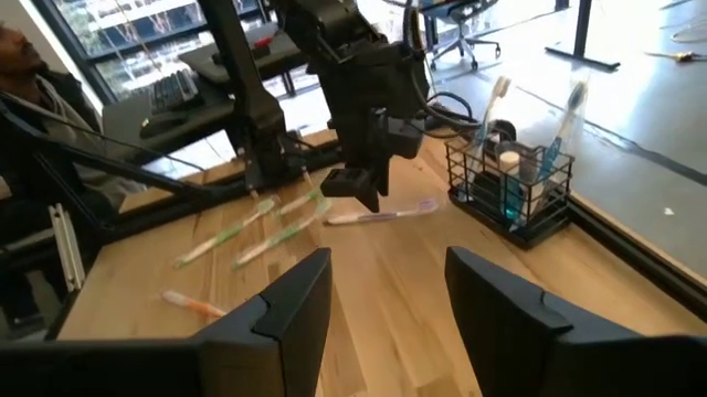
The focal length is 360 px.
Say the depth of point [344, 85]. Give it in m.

0.405 m, roughly.

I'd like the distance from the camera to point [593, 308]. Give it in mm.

It's about 370 mm away.

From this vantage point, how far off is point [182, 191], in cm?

Its depth is about 67.7 cm.

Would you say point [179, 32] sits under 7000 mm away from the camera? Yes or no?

Yes.

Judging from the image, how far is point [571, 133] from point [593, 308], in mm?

~190 mm

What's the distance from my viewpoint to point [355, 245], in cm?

About 53.1 cm.

